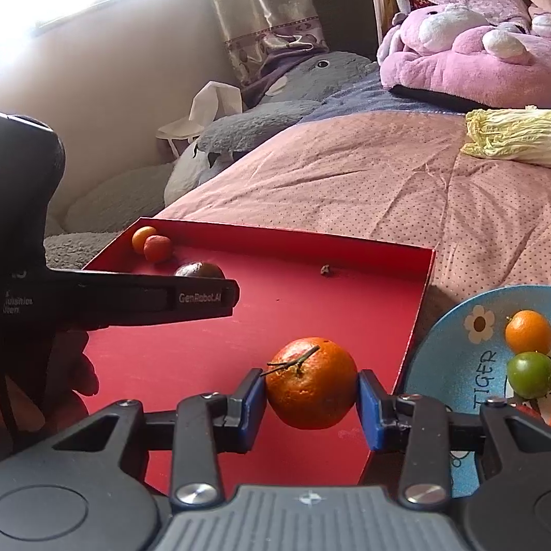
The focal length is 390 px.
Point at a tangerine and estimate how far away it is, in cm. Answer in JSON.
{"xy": [313, 383], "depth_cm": 12.6}
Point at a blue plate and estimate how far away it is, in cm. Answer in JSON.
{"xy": [458, 347], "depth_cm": 25.9}
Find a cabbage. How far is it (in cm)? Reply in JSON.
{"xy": [540, 140], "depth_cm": 39.6}
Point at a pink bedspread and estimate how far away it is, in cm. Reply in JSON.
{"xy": [416, 197], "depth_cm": 41.2}
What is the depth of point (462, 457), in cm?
20.2
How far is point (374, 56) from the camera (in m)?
1.419
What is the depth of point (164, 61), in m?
1.236
